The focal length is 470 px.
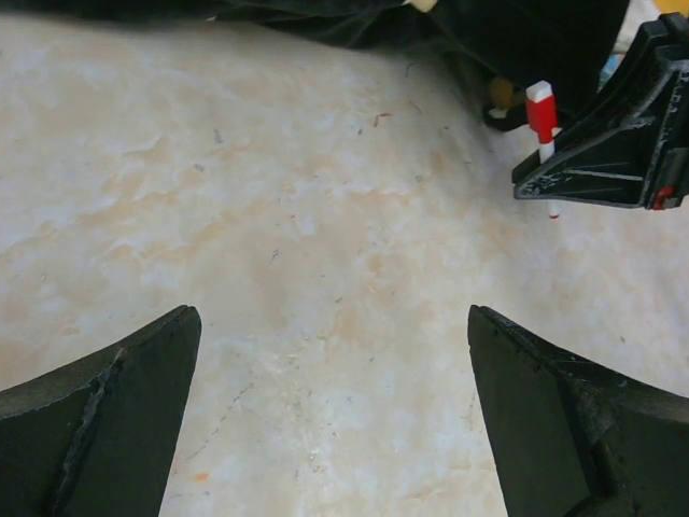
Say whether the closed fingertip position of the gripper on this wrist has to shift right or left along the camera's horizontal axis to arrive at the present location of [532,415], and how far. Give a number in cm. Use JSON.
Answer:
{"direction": "right", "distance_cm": 4.5}

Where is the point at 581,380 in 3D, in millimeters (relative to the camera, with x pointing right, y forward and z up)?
(44, 88, -23)

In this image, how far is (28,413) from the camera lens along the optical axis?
0.066 m

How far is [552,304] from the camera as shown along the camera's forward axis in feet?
1.286

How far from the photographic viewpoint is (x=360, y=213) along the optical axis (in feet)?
1.058

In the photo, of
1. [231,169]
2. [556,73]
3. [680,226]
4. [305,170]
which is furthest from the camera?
[680,226]

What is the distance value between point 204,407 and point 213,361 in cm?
2.4

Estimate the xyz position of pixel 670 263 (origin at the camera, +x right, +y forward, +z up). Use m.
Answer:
(0.348, 0.502, -0.005)

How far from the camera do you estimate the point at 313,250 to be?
29.6 centimetres

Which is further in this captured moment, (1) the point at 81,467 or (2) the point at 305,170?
(2) the point at 305,170

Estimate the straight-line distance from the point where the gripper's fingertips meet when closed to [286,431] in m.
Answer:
0.134

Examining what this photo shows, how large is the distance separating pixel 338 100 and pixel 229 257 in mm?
151

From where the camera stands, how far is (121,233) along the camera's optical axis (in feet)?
0.798

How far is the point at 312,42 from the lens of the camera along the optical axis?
1.134 ft

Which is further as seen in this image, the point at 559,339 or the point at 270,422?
the point at 559,339

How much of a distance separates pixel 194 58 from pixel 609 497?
30.8cm

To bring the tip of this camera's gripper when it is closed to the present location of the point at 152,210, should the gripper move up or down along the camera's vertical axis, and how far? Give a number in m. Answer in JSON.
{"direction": "up", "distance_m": 0.046}

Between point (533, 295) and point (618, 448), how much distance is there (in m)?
0.332

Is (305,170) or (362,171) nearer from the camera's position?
(305,170)

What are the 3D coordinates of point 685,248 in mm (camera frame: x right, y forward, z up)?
(382, 526, 12)

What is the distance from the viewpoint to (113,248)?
0.239 meters

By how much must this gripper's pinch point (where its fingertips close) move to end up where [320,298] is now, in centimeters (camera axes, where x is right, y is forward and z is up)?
(-1.1, 14.0, -0.6)

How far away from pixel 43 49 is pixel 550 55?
0.321m

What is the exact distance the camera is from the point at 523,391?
10.6 cm

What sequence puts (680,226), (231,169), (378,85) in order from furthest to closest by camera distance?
(680,226), (378,85), (231,169)

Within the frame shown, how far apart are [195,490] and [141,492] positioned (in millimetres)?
140

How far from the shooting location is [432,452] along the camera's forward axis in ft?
0.973
